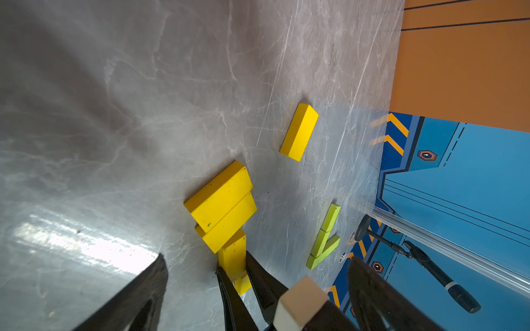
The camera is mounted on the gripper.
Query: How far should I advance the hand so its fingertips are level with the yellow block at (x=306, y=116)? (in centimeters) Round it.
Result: 15 cm
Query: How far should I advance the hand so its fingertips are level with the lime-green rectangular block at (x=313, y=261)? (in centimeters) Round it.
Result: 22 cm
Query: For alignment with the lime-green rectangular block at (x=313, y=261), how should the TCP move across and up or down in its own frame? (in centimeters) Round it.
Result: 13 cm to the right, 29 cm down
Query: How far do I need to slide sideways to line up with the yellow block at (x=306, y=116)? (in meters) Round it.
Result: 0.05 m to the right
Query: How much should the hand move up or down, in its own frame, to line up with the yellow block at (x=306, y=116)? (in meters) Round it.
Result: 0.04 m up
